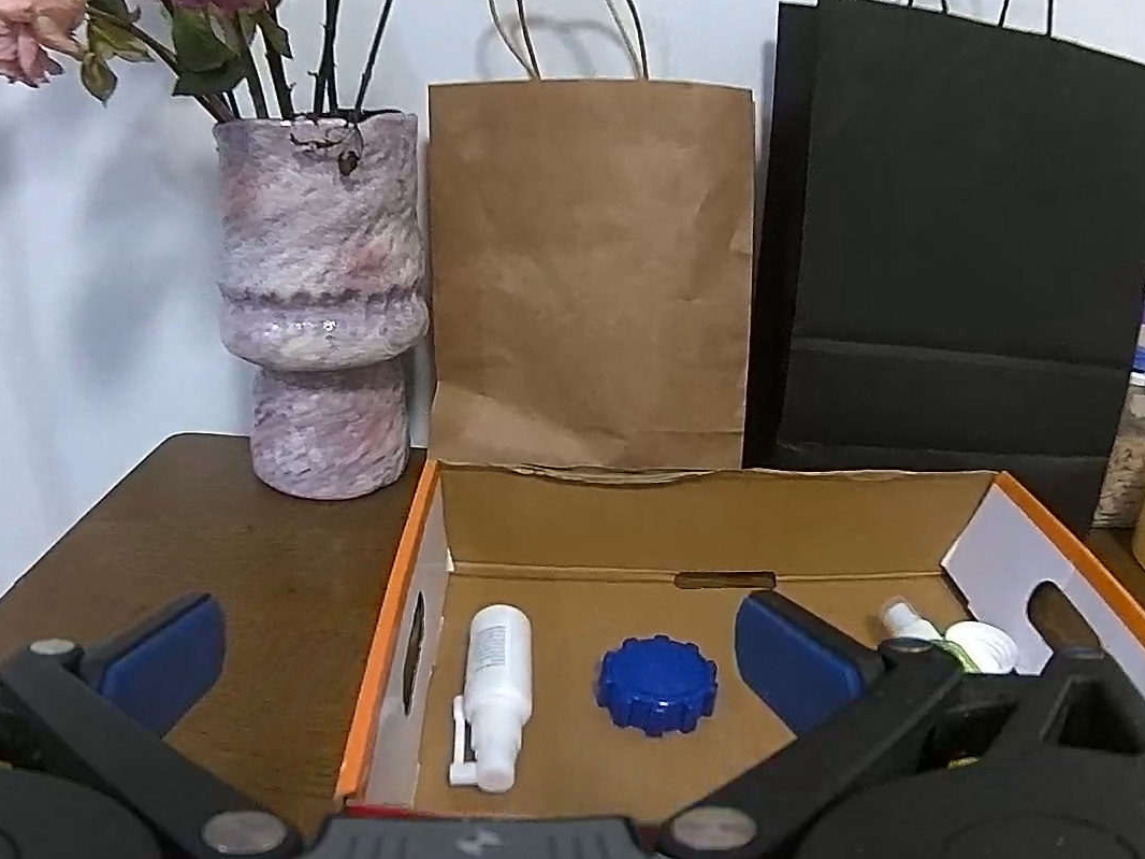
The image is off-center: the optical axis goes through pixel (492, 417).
Could you estimate the x, y, z coordinates of the white bottle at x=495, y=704 relative to the camera? I'd like them in cm, and the axes are x right, y down, z forward.

0.5, 12.1, 30.4

